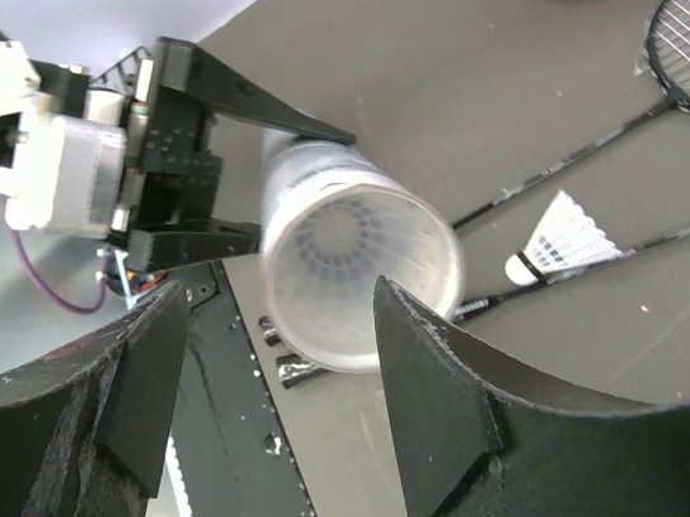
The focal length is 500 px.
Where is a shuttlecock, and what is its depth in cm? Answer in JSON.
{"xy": [567, 241], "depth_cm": 37.8}
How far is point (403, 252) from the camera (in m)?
0.182
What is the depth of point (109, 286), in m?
0.600
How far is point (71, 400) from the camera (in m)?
0.069
